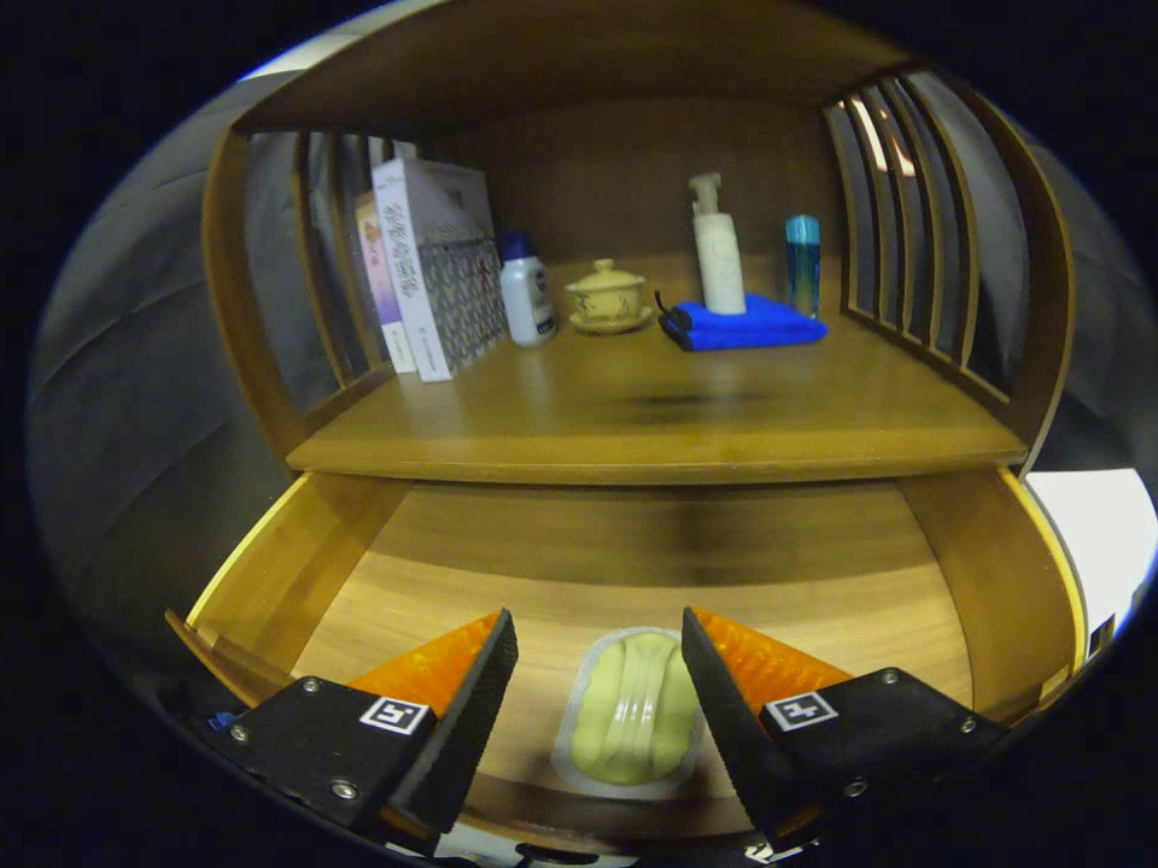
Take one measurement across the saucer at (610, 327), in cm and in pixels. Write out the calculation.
Real size ≈ 8.0 cm
Opposite edges: (572, 324), (652, 318)
Size in pixels = √((652 − 572)² + (324 − 318)²) = 80 px
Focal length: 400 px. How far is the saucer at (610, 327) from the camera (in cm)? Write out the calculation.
Depth = focal length × real size ÷ size in pixels = 400 × 8.0 ÷ 80 = 40.0 cm
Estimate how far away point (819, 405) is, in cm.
21.0
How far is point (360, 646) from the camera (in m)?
0.214
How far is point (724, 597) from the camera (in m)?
0.226
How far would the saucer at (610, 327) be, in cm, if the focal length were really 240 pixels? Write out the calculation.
Depth = focal length × real size ÷ size in pixels = 240 × 8.0 ÷ 80 = 24.0 cm
